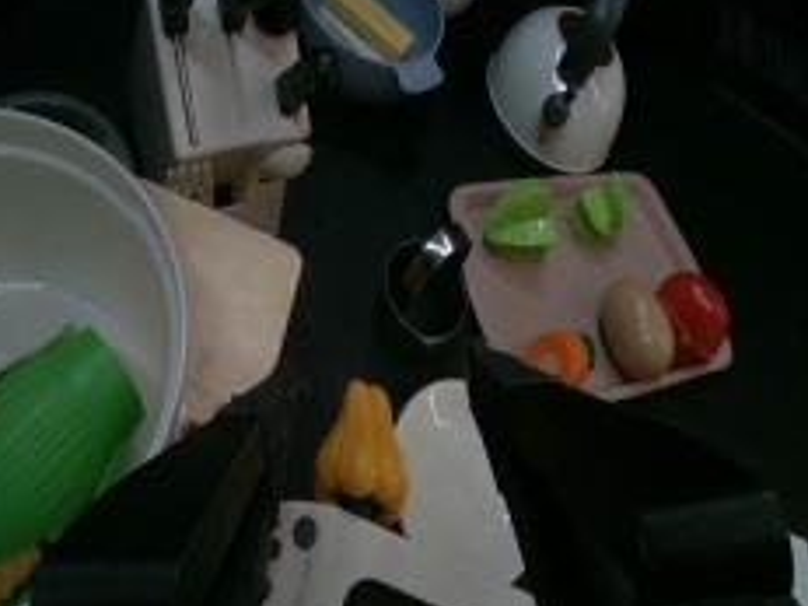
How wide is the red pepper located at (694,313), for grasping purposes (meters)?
About 0.039 meters.

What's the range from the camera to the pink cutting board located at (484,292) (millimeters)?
About 403 millimeters.

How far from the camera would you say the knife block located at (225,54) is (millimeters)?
About 302 millimeters.

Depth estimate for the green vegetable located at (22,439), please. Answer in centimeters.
About 20.1 centimeters.

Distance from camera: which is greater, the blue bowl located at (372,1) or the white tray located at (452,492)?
The blue bowl.

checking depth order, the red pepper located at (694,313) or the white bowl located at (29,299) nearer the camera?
The white bowl.

